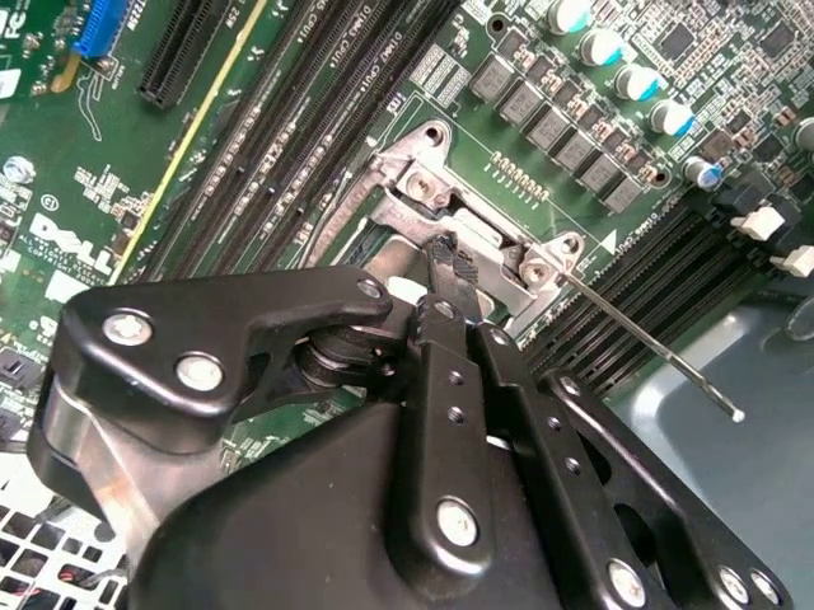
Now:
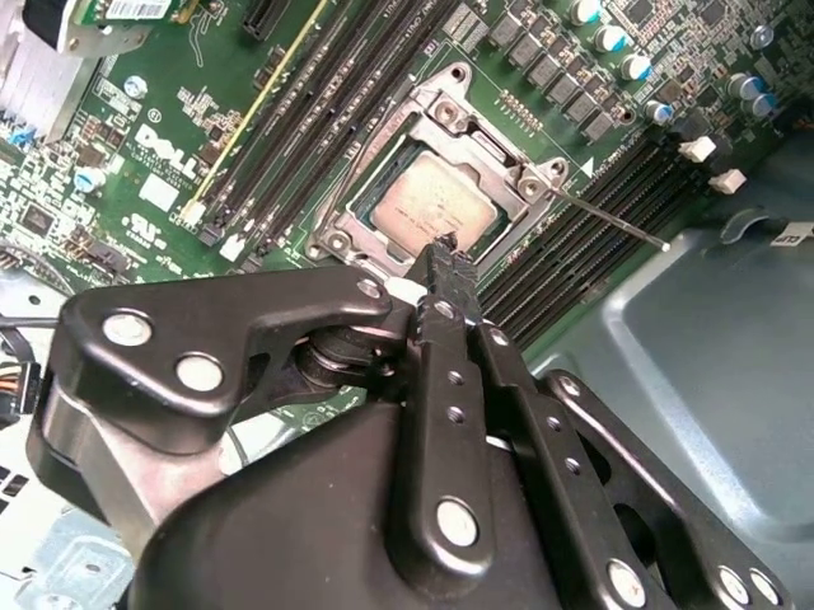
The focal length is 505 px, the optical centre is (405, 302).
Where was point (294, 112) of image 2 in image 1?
[224, 192]
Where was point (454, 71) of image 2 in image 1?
[429, 131]
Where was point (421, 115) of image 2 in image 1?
[386, 193]
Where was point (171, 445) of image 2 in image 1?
on the gripper
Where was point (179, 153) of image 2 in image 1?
[88, 245]
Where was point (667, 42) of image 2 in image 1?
[713, 82]
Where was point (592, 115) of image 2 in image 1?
[613, 180]
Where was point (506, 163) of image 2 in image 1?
[503, 245]
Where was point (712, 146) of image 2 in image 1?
[779, 220]
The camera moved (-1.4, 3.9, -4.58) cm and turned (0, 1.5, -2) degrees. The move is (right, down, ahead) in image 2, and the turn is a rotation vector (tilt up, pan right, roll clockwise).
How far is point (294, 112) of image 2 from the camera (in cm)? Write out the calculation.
Same point in image 1: (224, 192)
Lens distortion: small
Without the rotation = (224, 192) rotated by (0, -1.5, 2) degrees = (213, 184)
Disparity in x = 213 - 294 = -81 px
Pixels from centre = 213 - 405 = -192 px
Depth = (focal length * move right - pixels from centre * move ahead) / disparity = (505 * (-1.4) - (-192) * (-4.58)) / (-81) = (-707 - 879.36) / (-81) = -1586.36 / (-81) = 19.6 cm
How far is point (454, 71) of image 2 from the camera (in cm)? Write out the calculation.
Same point in image 1: (429, 131)
Lens distortion: small
Without the rotation = (429, 131) rotated by (0, -1.5, 2) degrees = (422, 132)
Disparity in y = 132 - 71 = 61 px
Pixels from centre = 132 - 302 = -170 px
Depth = (focal length * move down - pixels from centre * move ahead) / disparity = (505 * 3.9 - (-170) * (-4.58)) / 61 = (1969.5 - 778.6) / 61 = 1190.9 / 61 = 19.5 cm
